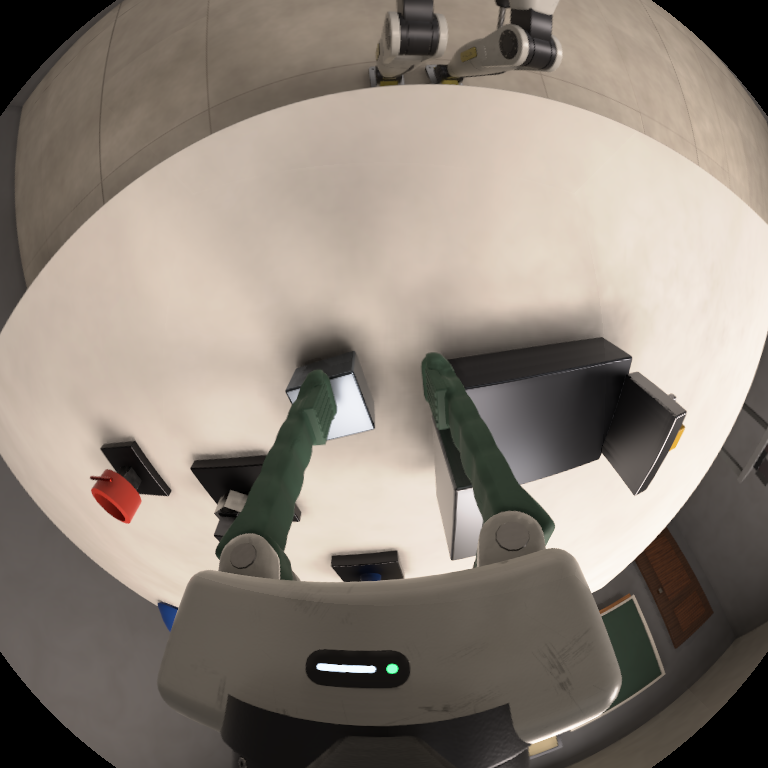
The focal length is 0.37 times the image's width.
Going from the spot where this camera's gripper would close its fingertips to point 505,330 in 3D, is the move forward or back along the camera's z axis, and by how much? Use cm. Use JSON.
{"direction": "forward", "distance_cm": 2.7}

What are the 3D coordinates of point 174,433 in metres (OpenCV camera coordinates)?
(-0.223, 0.053, 0.240)

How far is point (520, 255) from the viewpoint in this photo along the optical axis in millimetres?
175

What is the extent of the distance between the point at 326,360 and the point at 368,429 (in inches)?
2.32

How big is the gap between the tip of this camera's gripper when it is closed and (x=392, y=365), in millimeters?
42

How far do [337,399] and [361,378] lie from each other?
2.4 cm

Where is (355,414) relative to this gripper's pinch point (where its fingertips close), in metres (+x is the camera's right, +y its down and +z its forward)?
(-0.016, 0.020, 0.016)

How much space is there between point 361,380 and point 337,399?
0.02 meters

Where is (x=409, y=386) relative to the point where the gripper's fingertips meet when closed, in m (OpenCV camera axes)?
(0.024, 0.001, 0.048)

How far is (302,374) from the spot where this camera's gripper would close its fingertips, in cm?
5.8

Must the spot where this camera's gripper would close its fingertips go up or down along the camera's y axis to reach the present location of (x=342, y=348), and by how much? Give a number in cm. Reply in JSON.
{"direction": "up", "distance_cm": 2.8}

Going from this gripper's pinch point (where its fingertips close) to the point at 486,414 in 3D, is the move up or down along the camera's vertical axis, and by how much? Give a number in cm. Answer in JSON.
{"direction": "down", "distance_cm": 2.0}

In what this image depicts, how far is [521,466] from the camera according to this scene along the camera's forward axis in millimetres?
218

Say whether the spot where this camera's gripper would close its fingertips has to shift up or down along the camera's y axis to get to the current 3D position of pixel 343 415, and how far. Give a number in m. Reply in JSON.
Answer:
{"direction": "down", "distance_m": 0.021}

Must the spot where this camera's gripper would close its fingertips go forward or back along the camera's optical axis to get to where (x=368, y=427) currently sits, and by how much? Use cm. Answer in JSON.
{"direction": "forward", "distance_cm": 2.2}

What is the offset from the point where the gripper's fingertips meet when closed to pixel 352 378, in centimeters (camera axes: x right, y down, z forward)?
(-1.6, -0.5, 0.2)

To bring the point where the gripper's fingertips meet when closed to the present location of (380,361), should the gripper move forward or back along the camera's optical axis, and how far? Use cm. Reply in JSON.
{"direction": "forward", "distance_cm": 3.6}

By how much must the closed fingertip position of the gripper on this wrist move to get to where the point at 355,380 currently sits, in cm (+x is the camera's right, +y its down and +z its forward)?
(-1.4, -0.4, 0.3)

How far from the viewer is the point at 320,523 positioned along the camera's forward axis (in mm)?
318

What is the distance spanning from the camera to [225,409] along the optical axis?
22.8 cm
